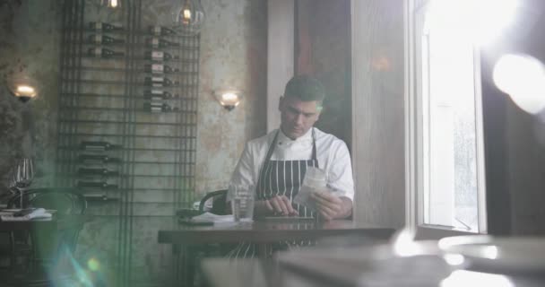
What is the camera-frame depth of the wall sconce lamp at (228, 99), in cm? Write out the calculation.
Edge pixels: (213, 94), (241, 94)
Actual size parallel to the image plane ≈ 37.2 cm
Apparent size = 241 - 213 = 28 px
Focal length ≈ 460 px
Distance from the camera = focal length × actual size / apparent size = 460 × 37.2 / 28 = 611.1 cm
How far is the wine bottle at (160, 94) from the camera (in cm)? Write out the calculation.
Edge pixels: (143, 94), (172, 94)
Actual size parallel to the image plane ≈ 38.0 cm
Apparent size = 172 - 143 = 29 px
Distance from the camera = focal length × actual size / apparent size = 460 × 38.0 / 29 = 602.8 cm
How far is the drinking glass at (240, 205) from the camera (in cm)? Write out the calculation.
Edge pixels: (242, 184), (242, 221)
Actual size parallel to the image plane ≈ 19.1 cm
Apparent size = 221 - 184 = 37 px
Distance from the camera = focal length × actual size / apparent size = 460 × 19.1 / 37 = 237.5 cm
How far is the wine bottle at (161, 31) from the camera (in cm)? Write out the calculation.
Edge pixels: (149, 30), (174, 31)
Actual size parallel to the image plane ≈ 33.5 cm
Apparent size = √((174 - 149)² + (31 - 30)²) = 25 px
Distance from the camera = focal length × actual size / apparent size = 460 × 33.5 / 25 = 616.4 cm
